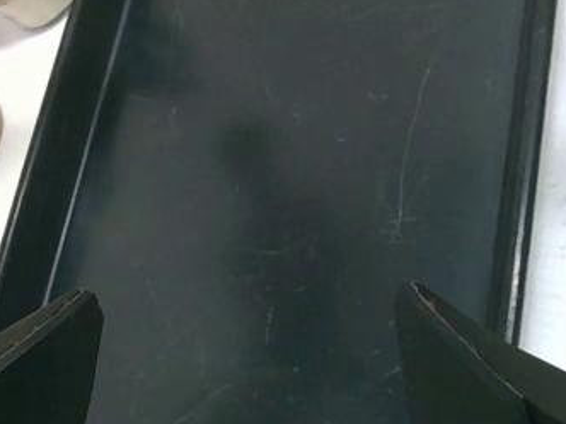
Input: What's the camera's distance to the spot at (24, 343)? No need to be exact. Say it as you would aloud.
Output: Eleven centimetres.
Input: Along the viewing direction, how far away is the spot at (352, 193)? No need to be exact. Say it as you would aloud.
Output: Twenty-seven centimetres.
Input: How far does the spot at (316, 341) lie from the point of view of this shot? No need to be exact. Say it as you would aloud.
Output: Twenty-five centimetres.
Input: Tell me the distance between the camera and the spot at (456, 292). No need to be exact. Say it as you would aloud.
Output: Twenty-three centimetres.
